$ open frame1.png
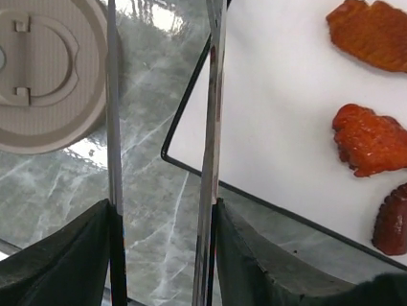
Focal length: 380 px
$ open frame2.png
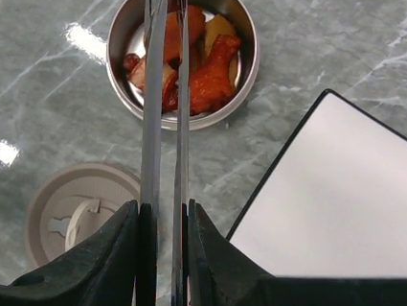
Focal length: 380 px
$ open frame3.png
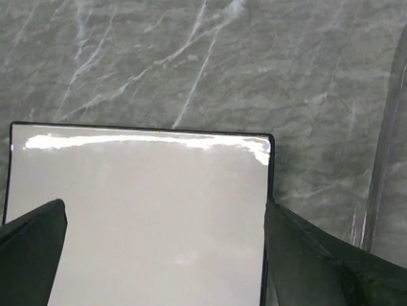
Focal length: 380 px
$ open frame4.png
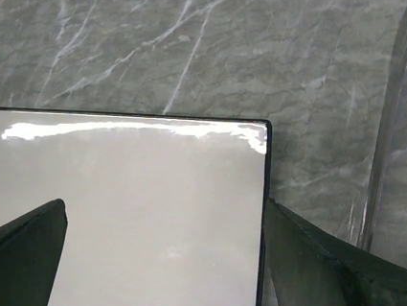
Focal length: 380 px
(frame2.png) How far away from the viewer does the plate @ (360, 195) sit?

313 mm

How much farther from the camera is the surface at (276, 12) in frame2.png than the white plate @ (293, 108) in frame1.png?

100 mm

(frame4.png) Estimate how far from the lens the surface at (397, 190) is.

260 mm

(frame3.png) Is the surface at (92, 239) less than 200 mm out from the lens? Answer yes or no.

no

